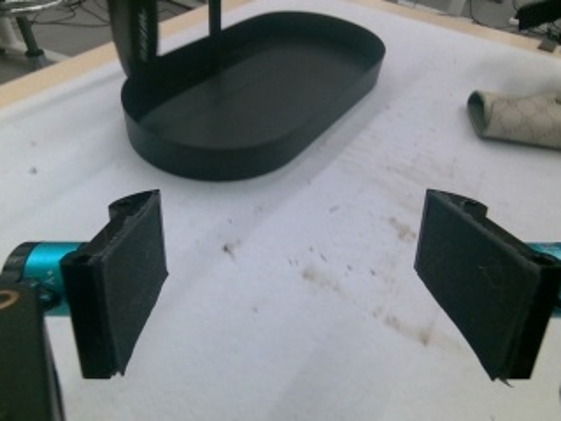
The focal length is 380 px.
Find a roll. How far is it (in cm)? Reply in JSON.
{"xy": [546, 123], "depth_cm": 32.1}
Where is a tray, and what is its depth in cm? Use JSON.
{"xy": [255, 97], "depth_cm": 36.8}
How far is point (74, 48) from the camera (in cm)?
172.9
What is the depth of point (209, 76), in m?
0.39
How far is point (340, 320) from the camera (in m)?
0.20
